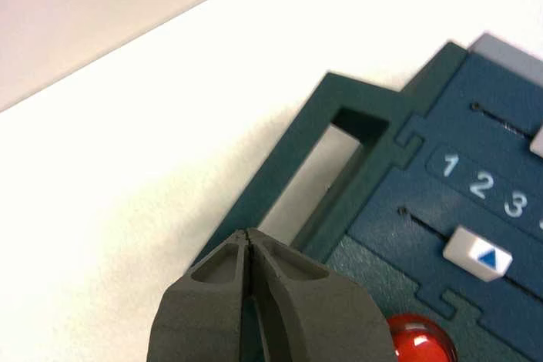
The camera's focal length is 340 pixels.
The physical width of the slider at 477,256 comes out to 1.5 centimetres.
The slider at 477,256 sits 13.4 centimetres from the camera.
